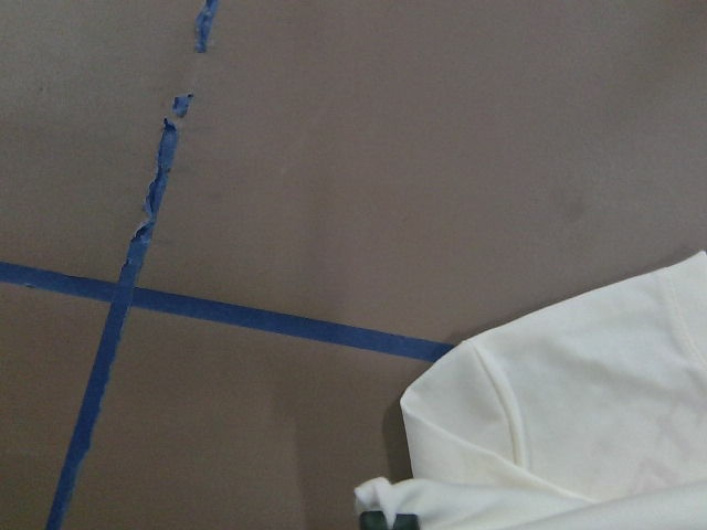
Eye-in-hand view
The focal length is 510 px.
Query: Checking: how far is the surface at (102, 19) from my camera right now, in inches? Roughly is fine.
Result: Maybe 12 in.
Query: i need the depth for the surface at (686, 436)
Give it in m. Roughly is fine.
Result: I'd estimate 0.24 m.
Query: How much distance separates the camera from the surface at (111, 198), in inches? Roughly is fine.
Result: The depth is 11 in.
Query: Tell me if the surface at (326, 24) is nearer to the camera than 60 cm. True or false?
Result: true
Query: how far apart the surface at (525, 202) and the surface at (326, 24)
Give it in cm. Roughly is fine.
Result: I get 15 cm.
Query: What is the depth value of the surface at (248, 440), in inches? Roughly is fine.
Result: Roughly 10 in from the viewpoint.
